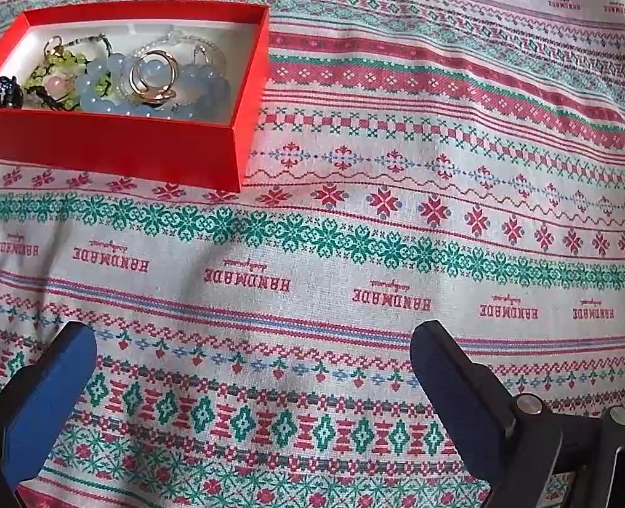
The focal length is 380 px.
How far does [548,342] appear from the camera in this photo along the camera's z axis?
0.189 meters

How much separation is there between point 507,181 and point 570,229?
6.1cm

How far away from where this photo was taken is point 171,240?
18.5 cm

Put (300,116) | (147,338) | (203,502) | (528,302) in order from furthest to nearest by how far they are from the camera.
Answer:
(300,116)
(528,302)
(147,338)
(203,502)

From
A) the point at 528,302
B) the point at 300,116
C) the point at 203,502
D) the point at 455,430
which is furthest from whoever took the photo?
the point at 300,116

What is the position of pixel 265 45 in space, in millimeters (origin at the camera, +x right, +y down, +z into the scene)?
(-24, -119, 192)

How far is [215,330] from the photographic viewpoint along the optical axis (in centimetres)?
17.7

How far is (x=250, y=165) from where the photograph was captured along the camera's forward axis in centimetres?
21.1

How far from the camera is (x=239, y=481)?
5.52 inches

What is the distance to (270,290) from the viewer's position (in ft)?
0.596

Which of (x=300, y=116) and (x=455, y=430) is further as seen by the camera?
(x=300, y=116)

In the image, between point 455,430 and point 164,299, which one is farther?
point 164,299

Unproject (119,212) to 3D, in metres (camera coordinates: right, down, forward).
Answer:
(-0.102, -0.021, 0.183)

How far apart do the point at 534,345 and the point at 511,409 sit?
146 millimetres

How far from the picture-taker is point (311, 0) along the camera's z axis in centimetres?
25.2

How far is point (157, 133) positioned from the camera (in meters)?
0.156

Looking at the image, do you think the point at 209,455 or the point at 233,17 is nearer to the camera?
the point at 209,455

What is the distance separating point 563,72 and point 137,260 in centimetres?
38.6

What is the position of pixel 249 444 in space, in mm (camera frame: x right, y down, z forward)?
(-25, 85, 152)

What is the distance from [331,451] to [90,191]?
0.184m

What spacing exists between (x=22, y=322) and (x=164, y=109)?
0.142 meters

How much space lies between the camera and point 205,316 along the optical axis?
178 mm
